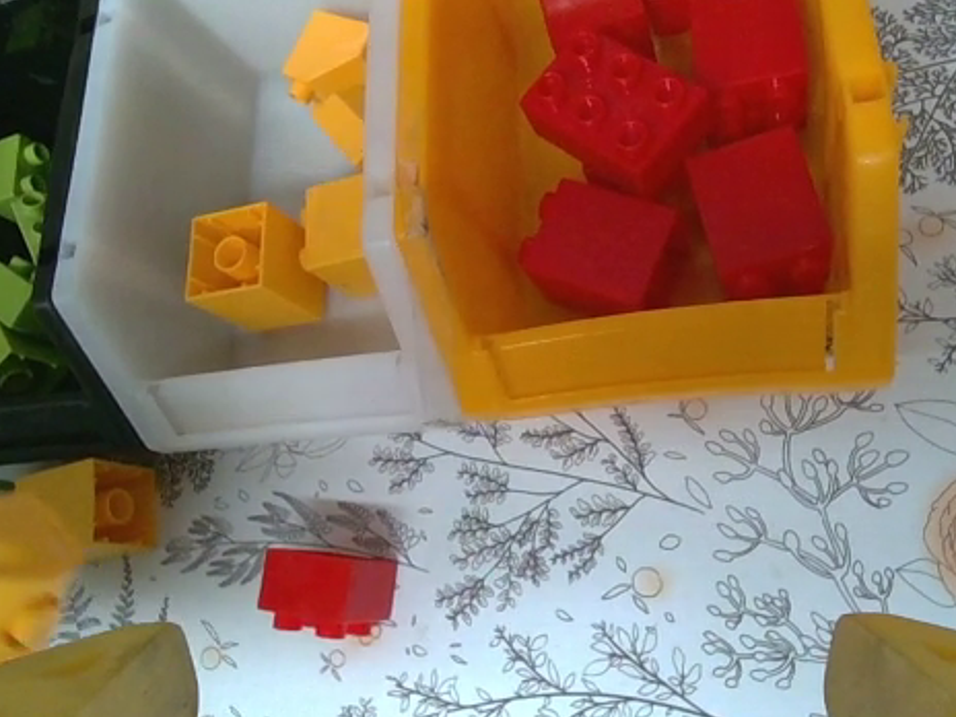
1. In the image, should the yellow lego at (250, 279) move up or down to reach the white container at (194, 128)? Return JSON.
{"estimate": "up"}
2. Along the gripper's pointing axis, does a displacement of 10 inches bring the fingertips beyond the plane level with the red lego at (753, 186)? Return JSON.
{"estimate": true}
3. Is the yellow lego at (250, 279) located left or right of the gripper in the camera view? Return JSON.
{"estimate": "left"}
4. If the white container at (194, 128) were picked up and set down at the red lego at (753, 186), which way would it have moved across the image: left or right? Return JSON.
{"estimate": "right"}
